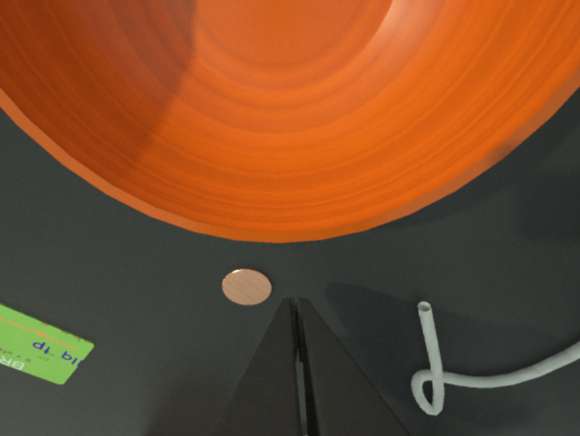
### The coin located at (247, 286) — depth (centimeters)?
The depth is 14.1 cm.

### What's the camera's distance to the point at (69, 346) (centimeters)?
I'd say 16.3 cm.

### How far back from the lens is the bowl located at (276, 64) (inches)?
Looks like 3.5 in.

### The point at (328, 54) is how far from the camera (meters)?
That's 0.087 m.

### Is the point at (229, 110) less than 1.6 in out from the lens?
no

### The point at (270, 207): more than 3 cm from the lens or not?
yes

